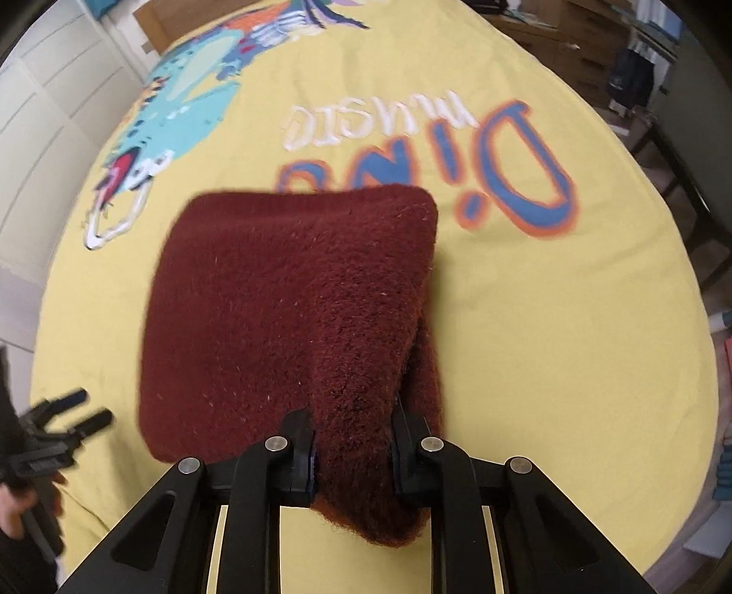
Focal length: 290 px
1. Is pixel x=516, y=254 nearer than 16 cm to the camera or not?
no
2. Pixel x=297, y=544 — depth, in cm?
Looks like 18.7 cm.
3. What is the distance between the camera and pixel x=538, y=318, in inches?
Maybe 8.7 in.
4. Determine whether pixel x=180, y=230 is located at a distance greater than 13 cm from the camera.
yes
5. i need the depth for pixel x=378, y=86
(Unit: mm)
387 mm.
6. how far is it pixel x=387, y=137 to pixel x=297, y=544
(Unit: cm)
Estimated: 45.5 cm.
